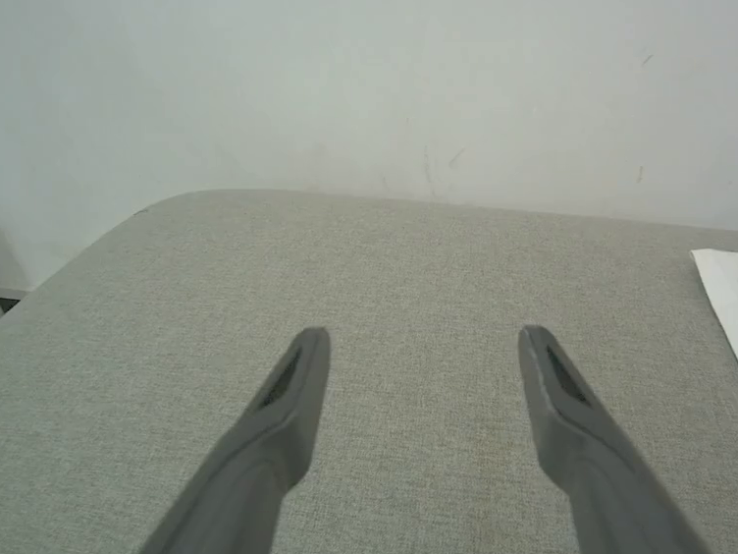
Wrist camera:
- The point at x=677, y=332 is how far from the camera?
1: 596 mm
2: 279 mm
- 2
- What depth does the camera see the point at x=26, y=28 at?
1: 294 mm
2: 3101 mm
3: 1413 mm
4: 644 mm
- 4
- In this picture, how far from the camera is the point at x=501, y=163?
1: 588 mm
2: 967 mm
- 1
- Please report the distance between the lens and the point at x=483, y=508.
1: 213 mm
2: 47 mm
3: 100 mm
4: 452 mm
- 1
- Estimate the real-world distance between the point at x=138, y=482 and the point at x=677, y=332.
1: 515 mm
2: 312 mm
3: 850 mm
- 2
